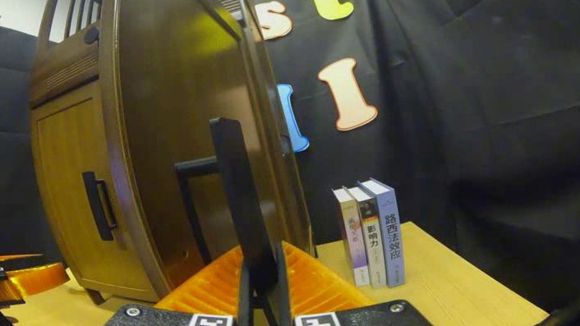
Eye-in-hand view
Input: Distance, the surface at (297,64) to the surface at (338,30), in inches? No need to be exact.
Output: 10 inches.
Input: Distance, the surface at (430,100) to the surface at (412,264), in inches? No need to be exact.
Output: 23 inches.
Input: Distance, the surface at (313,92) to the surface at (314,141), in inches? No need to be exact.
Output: 9 inches.
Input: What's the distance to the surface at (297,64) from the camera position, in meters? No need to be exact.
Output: 1.03 meters.
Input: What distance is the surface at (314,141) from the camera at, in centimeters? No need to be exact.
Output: 102 centimeters.
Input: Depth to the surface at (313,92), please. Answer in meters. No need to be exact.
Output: 1.01 meters.
